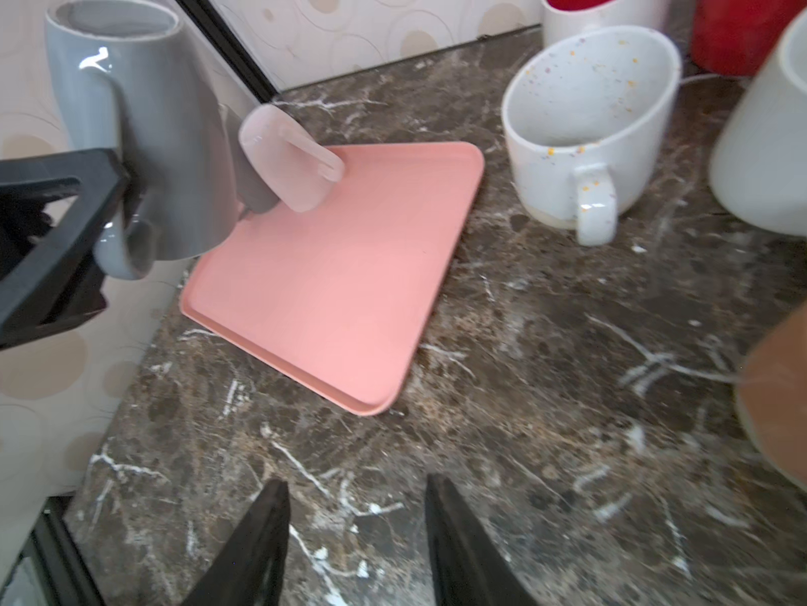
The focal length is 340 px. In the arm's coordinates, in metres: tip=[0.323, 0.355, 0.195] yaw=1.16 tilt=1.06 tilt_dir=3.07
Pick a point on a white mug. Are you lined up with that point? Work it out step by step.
White mug: pixel (753, 178)
Spot straight below the gripper: (490, 495)
Gap right in the image ≈ 0.181 m
Gap up in the image ≈ 0.145 m
Image right, in the arm's axes = (cos(yaw), sin(yaw)) = (cos(1.16), sin(1.16)) = (0.399, 0.917)
Image up, in the arm's axes = (-sin(yaw), cos(yaw)) = (-0.917, 0.399)
Move = gap right × image right + gap up × image up = 0.181 × (0.399, 0.917) + 0.145 × (-0.917, 0.399) = (-0.061, 0.224) m
New position = tip + move = (0.323, 0.355) + (-0.061, 0.224) = (0.262, 0.579) m
Length of the move = √((-0.061)² + 0.224²) = 0.232 m
Lined up (within 0.02 m)? 0.232 ≥ 0.02, so no
